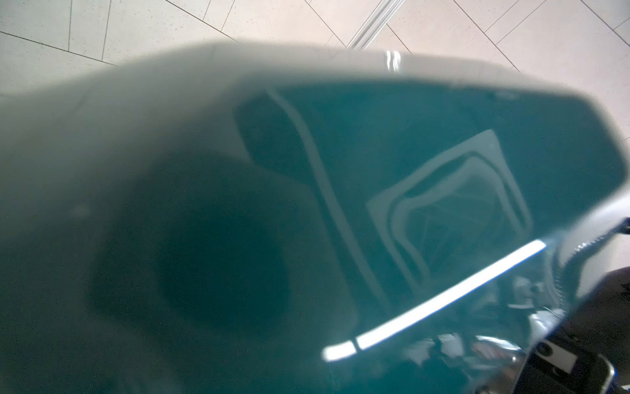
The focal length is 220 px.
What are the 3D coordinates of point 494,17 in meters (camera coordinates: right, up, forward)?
(0.425, 0.402, 0.491)

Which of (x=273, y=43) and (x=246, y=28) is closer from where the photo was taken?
(x=246, y=28)

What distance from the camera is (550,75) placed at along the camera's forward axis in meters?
0.464

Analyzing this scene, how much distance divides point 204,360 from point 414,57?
0.734 metres

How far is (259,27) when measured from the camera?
17.77 inches

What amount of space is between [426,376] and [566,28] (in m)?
0.715

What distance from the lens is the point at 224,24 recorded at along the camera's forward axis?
41.0 cm

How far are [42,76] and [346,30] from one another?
61.8 centimetres

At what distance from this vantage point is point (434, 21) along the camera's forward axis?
21.47 inches

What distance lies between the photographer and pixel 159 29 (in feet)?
1.183

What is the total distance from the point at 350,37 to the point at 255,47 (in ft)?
0.978

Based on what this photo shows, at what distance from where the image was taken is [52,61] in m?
0.317

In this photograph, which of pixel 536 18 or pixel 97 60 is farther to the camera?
pixel 536 18

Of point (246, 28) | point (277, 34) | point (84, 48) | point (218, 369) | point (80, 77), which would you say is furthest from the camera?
point (277, 34)

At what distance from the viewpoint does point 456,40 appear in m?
0.530

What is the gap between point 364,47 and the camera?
0.631m

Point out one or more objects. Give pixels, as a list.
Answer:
- mug (409, 170)

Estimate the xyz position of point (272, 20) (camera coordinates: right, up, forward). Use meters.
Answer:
(-0.066, 0.367, 0.455)
